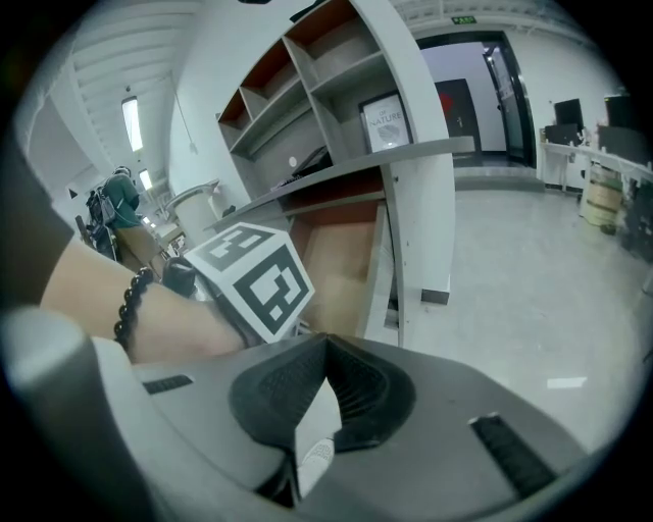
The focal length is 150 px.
Q1. Locate the drawer and estimate the distance from the camera (millimeters). It may not be in the frame, in which case answer "null".
A1. (343, 255), 269 millimeters

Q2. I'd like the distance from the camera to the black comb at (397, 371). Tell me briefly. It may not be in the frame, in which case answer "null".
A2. null

